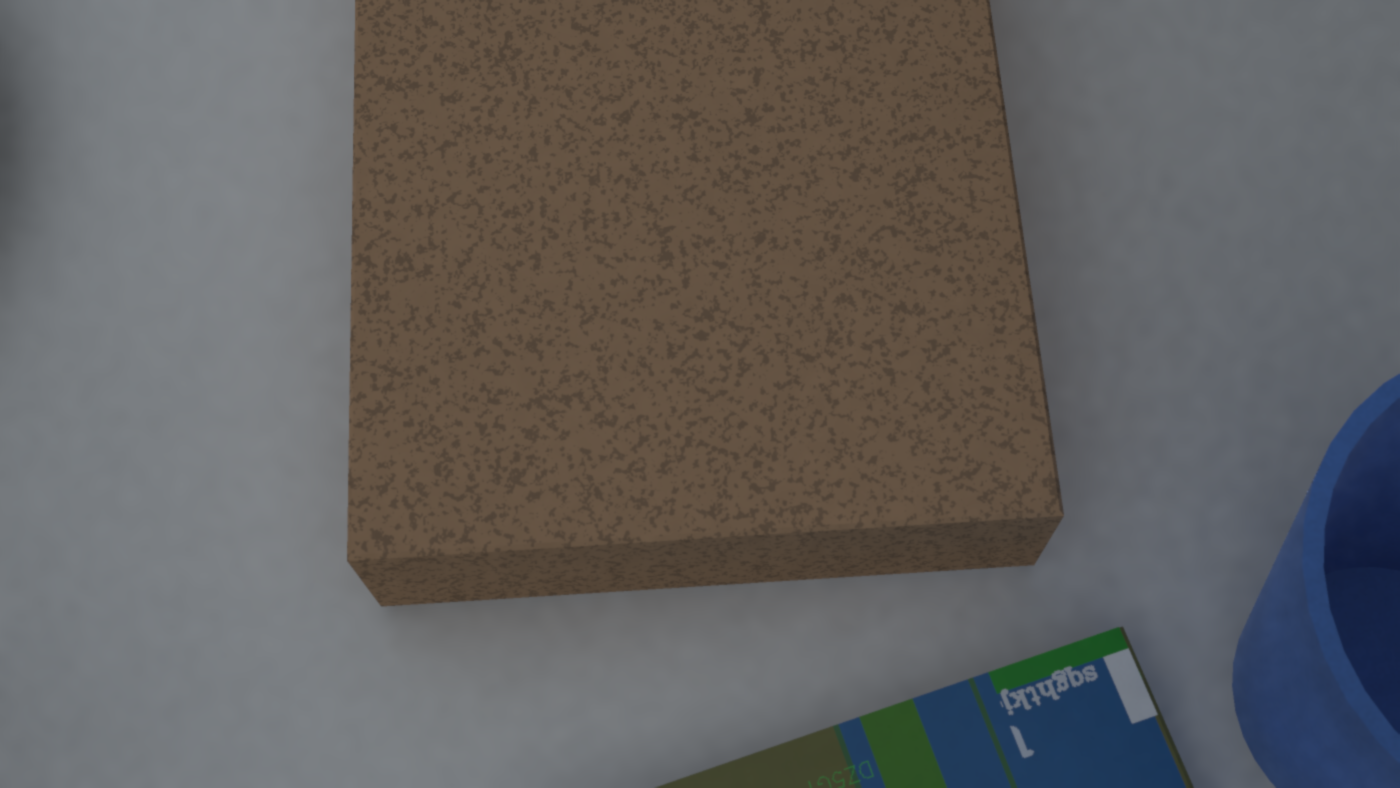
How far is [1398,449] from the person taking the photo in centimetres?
27.7

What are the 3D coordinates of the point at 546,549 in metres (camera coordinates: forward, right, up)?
(0.297, -0.026, -0.027)

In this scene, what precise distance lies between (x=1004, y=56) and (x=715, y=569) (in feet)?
0.435

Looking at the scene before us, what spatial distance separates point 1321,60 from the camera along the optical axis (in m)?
0.367

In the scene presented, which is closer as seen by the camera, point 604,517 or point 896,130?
point 604,517

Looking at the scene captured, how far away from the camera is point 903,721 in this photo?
0.307 meters

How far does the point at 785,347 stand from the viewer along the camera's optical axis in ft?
1.013

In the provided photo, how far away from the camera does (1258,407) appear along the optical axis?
1.110 ft

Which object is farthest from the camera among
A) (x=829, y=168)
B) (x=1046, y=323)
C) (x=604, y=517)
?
(x=1046, y=323)

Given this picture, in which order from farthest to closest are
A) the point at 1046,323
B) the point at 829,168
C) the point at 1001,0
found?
the point at 1001,0 → the point at 1046,323 → the point at 829,168

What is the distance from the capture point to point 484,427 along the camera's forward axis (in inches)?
11.97

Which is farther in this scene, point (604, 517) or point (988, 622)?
point (988, 622)

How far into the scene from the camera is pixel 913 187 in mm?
320

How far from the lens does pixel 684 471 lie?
0.986 ft

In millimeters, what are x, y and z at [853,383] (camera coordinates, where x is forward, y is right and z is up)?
(306, 27, 2)

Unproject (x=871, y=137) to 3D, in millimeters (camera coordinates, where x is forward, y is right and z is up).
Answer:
(324, 32, 48)

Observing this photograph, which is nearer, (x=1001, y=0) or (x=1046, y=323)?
(x=1046, y=323)

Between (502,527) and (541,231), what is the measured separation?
0.057 m

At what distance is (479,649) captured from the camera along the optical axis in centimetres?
32.3

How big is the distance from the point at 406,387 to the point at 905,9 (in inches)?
4.77

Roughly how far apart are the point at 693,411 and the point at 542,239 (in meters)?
0.044

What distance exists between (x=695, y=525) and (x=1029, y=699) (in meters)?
0.069
